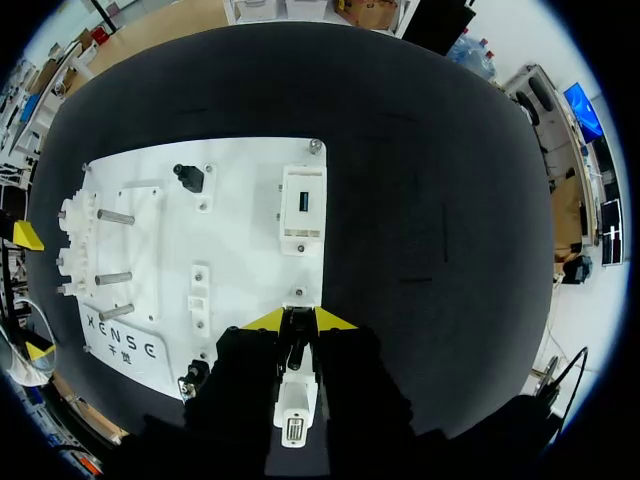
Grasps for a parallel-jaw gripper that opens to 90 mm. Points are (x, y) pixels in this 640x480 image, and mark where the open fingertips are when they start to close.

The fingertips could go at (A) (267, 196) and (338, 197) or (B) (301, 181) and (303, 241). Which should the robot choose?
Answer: A

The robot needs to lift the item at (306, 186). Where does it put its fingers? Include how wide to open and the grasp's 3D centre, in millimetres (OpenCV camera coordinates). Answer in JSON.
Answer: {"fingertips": [[266, 205], [337, 208]], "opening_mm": 50, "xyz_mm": [-4, -19, 146]}

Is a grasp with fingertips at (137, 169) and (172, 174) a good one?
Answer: No

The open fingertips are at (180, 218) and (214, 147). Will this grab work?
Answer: Yes

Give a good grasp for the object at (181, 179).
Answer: [[188, 221], [210, 147]]

